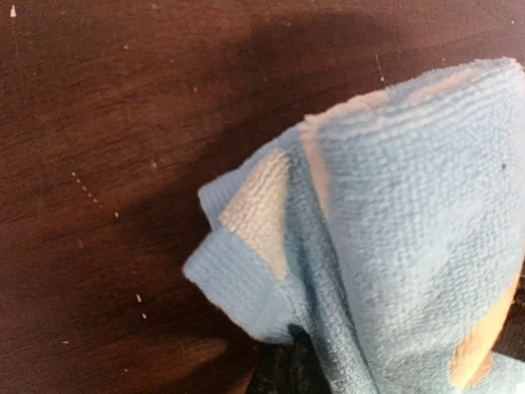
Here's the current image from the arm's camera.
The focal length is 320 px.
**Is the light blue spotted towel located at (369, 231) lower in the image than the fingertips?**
No.

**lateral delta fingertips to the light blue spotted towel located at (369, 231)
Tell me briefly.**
Approximately 0.6 inches right.

